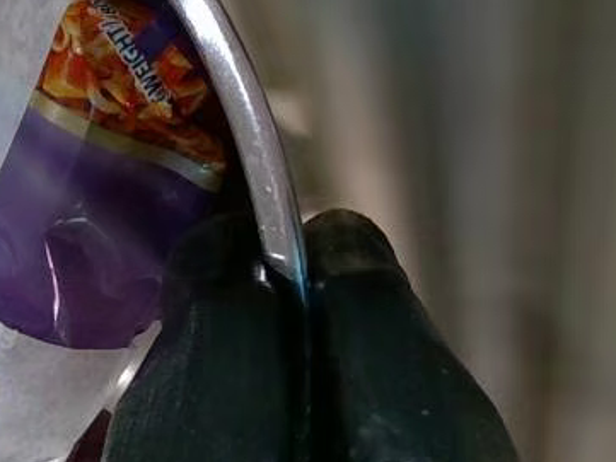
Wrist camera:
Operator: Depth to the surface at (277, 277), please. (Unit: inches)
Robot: Approx. 3.3in
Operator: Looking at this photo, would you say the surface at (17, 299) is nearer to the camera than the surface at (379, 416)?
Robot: No
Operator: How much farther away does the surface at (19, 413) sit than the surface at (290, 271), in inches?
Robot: Approx. 1.3in
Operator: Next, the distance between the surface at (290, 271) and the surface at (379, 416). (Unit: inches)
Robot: Approx. 0.9in
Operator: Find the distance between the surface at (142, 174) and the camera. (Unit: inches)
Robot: Approx. 4.1in
